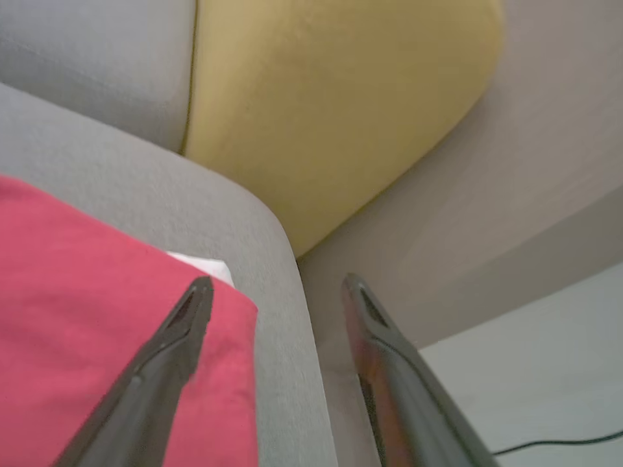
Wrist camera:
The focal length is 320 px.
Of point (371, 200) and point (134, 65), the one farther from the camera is point (371, 200).
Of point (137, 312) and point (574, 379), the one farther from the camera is point (574, 379).
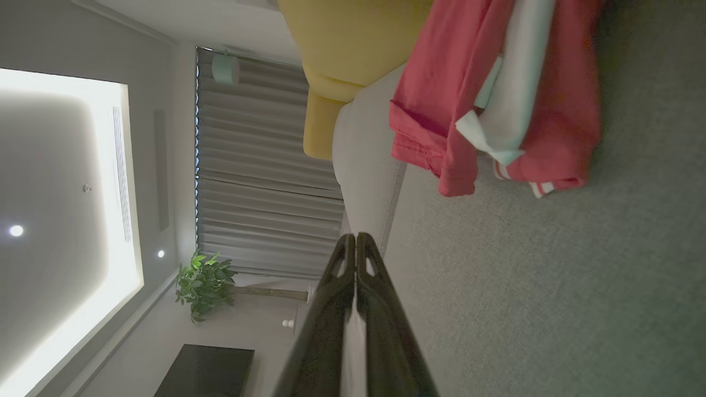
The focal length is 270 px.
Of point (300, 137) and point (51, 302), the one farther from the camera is point (300, 137).
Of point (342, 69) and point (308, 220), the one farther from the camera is point (308, 220).
